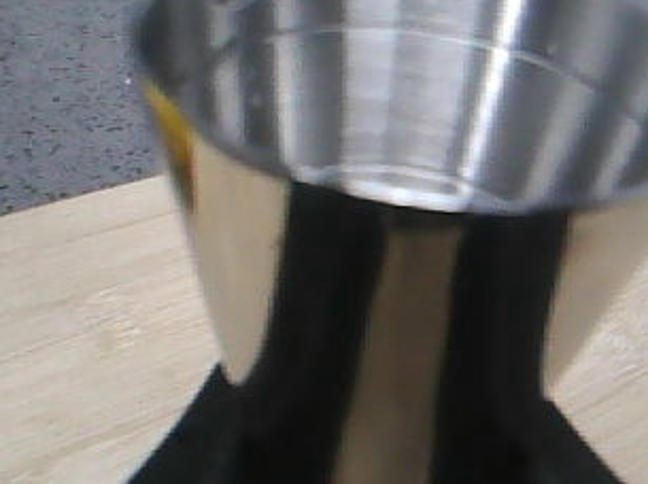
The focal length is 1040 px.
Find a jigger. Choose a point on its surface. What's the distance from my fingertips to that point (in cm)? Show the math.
Where the fingertips would meet: pixel (369, 434), depth ≈ 11.6 cm
Jigger: pixel (436, 147), depth ≈ 10.0 cm
Ahead = object depth − fingertip depth = 10.0 − 11.6 = -1.6 cm
Right of the fingertips ≈ 0.6 cm
Down from the fingertips ≈ -3.2 cm
Straight-line distance = √(ahead² + right² + down²) = √((-1.6)² + 0.6² + (-3.2)²) = 3.6 cm
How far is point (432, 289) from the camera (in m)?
0.064
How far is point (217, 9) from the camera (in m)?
0.092
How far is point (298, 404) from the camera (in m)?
0.077
